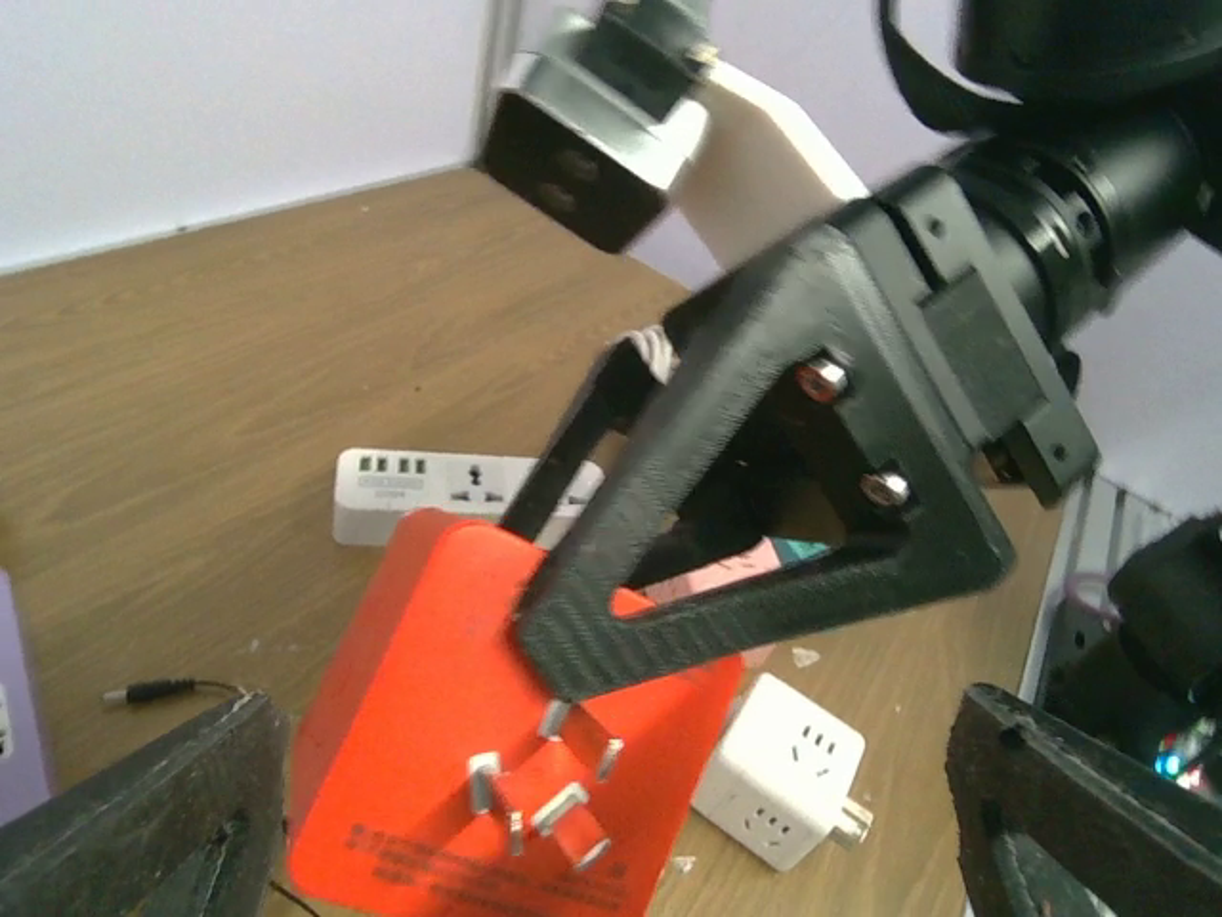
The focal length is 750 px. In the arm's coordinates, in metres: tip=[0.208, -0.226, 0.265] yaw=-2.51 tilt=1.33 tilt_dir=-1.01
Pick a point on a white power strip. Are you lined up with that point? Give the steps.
White power strip: pixel (384, 486)
Going straight down, the gripper lands at: (556, 848)
Offset right in the image: about -0.071 m
Offset up in the image: about 0.265 m
Image right, in the arm's axes = (cos(yaw), sin(yaw)) = (cos(-2.51), sin(-2.51)) = (-0.807, -0.590)
Image up, in the arm's axes = (-sin(yaw), cos(yaw)) = (0.590, -0.807)
Move = offset right * image right + offset up * image up = -0.071 * (-0.807, -0.590) + 0.265 * (0.590, -0.807) = (0.214, -0.172) m
Goal = tip + move = (0.208, -0.226) + (0.214, -0.172) = (0.422, -0.398) m
Length of the move = sqrt(0.214^2 + (-0.172)^2) = 0.275 m
Lined up (within 0.02 m)? 0.275 >= 0.02, so no
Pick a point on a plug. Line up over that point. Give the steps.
Plug: pixel (774, 788)
Going straight down, the gripper lands at: (556, 848)
Offset right in the image: about 0.126 m
Offset up in the image: about 0.105 m
Image right, in the arm's axes = (cos(yaw), sin(yaw)) = (cos(-2.51), sin(-2.51)) = (-0.807, -0.590)
Image up, in the arm's axes = (-sin(yaw), cos(yaw)) = (0.590, -0.807)
Move = offset right * image right + offset up * image up = 0.126 * (-0.807, -0.590) + 0.105 * (0.590, -0.807) = (-0.040, -0.159) m
Goal = tip + move = (0.208, -0.226) + (-0.040, -0.159) = (0.168, -0.385) m
Length of the move = sqrt((-0.040)^2 + (-0.159)^2) = 0.164 m
Lined up before moving (within 0.02 m)? 0.164 >= 0.02, so no
